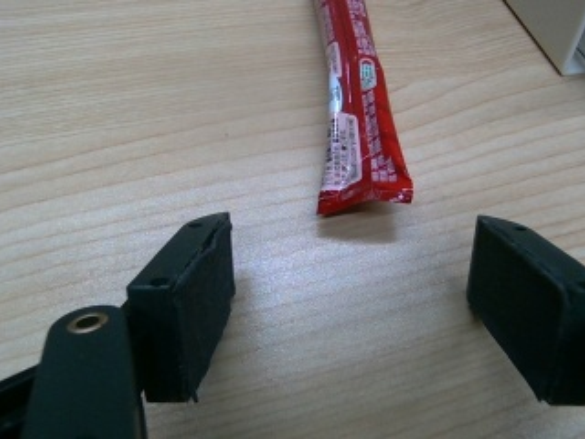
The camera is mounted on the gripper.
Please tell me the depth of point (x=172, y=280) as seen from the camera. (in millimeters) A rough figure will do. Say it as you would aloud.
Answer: Sixty-nine millimetres.
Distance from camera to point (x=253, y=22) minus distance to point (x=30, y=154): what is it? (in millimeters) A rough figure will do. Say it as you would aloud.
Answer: Thirty-three millimetres.
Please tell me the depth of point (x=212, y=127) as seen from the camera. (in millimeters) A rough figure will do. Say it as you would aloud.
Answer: One hundred thirty-nine millimetres.
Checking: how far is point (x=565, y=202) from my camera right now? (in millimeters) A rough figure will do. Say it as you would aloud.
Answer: One hundred twenty-one millimetres.
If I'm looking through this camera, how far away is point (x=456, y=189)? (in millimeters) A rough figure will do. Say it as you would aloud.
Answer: One hundred twenty-five millimetres.
